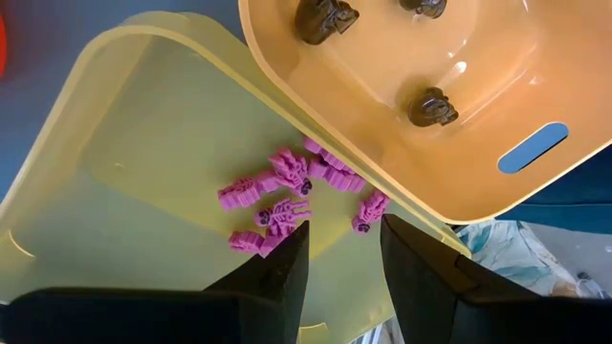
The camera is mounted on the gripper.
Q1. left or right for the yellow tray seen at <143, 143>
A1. left

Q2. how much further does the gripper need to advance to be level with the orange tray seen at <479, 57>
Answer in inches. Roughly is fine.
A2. 3

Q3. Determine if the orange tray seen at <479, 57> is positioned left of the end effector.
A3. no

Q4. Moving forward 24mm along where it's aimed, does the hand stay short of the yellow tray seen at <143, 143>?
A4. yes

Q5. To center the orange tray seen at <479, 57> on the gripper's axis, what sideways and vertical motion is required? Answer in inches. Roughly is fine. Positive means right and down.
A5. [3, -2]

